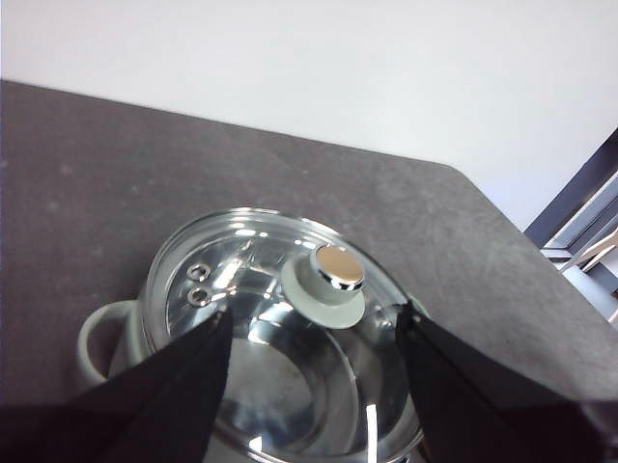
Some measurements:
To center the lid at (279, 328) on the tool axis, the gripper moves 0.038 meters left and 0.178 meters down.
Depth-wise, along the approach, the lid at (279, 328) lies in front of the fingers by 0.280 meters.
